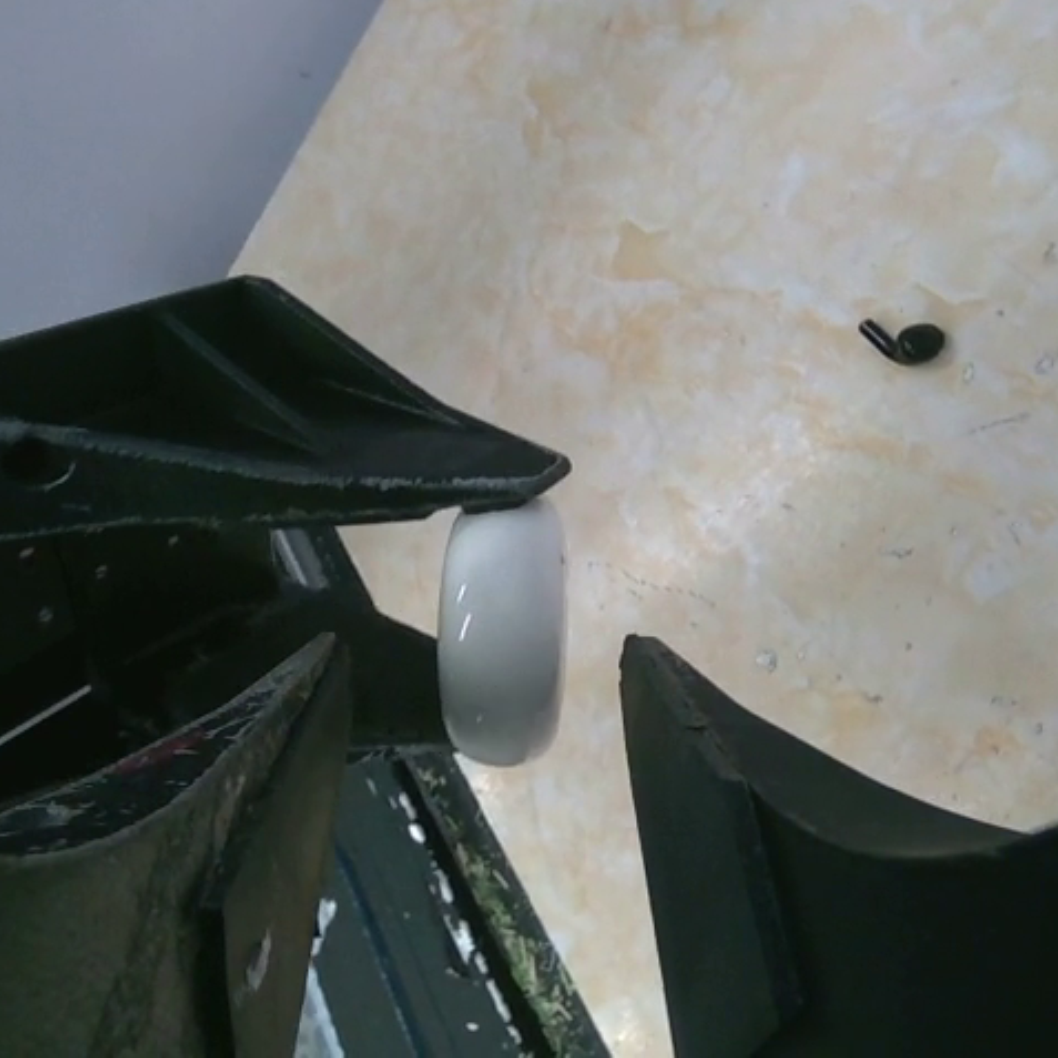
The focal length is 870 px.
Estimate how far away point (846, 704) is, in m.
0.32
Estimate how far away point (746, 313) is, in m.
0.37
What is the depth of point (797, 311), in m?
0.36
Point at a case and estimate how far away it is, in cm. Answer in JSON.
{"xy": [506, 635], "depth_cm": 13.6}
